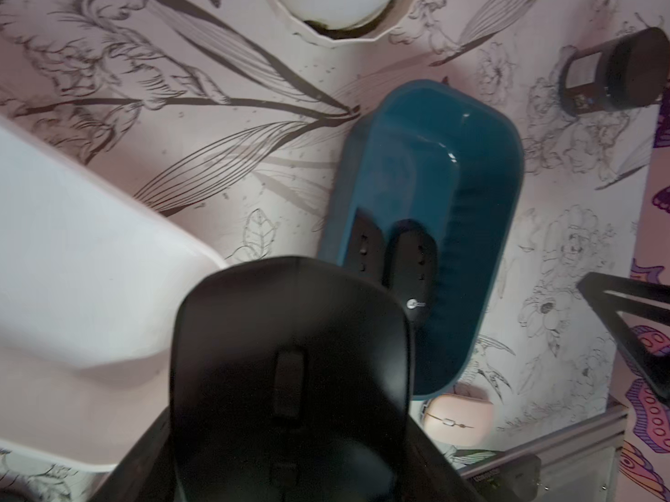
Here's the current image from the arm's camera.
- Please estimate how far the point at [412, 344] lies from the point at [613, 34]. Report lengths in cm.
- about 52.7 centimeters
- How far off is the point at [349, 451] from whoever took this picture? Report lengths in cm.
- about 7.5 centimeters
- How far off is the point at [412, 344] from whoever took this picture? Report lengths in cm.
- about 8.1 centimeters
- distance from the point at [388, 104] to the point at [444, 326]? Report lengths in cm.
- about 22.2 centimeters
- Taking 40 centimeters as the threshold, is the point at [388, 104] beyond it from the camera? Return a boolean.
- false
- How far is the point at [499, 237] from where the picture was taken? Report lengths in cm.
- about 31.6 centimeters
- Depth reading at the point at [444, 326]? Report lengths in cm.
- about 34.9 centimeters
